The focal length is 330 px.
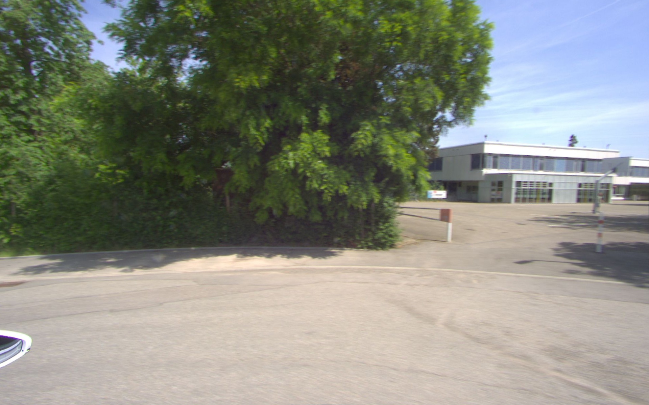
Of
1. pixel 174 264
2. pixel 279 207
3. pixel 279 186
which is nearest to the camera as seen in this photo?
pixel 174 264

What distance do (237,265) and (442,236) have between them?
7362mm

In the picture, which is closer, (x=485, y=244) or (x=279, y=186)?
(x=279, y=186)

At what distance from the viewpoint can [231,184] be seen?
9615mm

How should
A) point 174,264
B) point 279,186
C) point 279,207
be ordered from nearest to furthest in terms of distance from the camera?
1. point 174,264
2. point 279,186
3. point 279,207

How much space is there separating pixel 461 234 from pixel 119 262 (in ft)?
35.9

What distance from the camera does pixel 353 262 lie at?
26.7 feet

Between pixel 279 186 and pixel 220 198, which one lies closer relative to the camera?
pixel 279 186

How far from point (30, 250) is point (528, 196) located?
4698 cm

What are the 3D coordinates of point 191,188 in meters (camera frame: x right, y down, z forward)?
(-3.91, -0.57, 9.70)

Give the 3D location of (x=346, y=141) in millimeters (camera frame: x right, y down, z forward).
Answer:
(580, -1767, 9010)

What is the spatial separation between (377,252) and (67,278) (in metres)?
7.19

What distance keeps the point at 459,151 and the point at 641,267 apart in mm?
45895

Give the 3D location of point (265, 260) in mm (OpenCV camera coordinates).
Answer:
(-1477, 1248, 8310)

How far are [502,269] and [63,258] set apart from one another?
10613mm

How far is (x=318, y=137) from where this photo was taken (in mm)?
8462

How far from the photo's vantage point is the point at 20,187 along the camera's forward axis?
9.18 meters

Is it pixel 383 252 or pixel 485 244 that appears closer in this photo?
pixel 383 252

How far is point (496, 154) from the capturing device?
46107 millimetres

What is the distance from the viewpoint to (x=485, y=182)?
45372 mm

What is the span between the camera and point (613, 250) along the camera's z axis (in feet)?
29.6

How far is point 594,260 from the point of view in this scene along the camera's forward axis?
26.0 ft

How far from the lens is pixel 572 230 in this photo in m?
13.7
